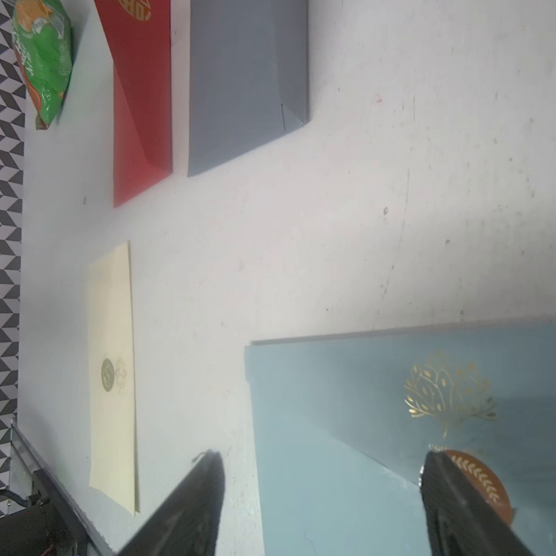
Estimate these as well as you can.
### If paper is unrolled rightward across the image from beyond both, which of the dark grey envelope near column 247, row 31 or the round seal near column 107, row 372 vanishes under it first?
the round seal

### Which way should a virtual pan shift the view, left or right, so that the round seal drifts toward the centre?
left

### Is it correct to say that the round seal sits nearer to the camera than the dark grey envelope?
no

